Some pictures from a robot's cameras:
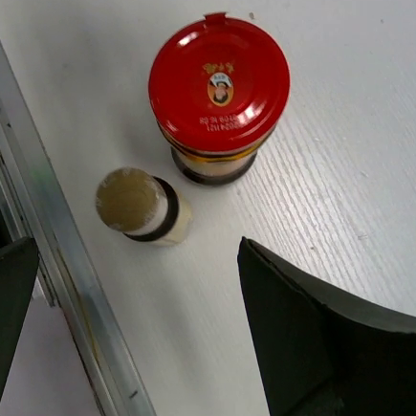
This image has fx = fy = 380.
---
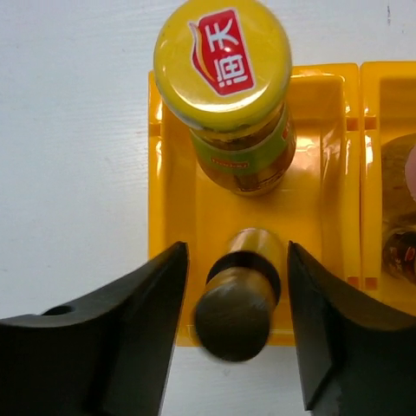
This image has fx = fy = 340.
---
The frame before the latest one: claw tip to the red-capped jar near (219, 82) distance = 85 mm
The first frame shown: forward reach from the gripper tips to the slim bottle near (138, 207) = 16 mm
